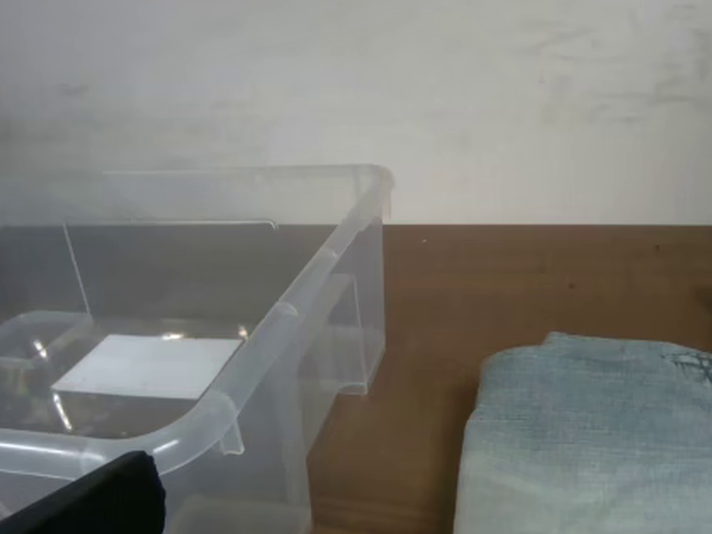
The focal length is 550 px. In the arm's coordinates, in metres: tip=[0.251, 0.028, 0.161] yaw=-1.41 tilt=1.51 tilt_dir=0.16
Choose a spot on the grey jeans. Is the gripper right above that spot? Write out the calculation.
Grey jeans: at (610, 419)
Spot straight below the gripper: below the picture
Error right in the picture ≈ 0.085 m
Error up in the picture ≈ 0.140 m
Picture right, in the arm's axes = (cos(yaw), sin(yaw)) = (cos(-1.41), sin(-1.41)) = (0.160, -0.987)
Picture up, in the arm's axes = (-sin(yaw), cos(yaw)) = (0.987, 0.160)
Move = error right * picture right + error up * picture up = 0.085 * (0.160, -0.987) + 0.140 * (0.987, 0.160) = (0.152, -0.061) m
New position = tip + move = (0.251, 0.028) + (0.152, -0.061) = (0.403, -0.033) m
Distance to move = sqrt(0.152^2 + (-0.061)^2) = 0.164 m
Lined up (within 0.02 m)? 0.164 >= 0.02, so no
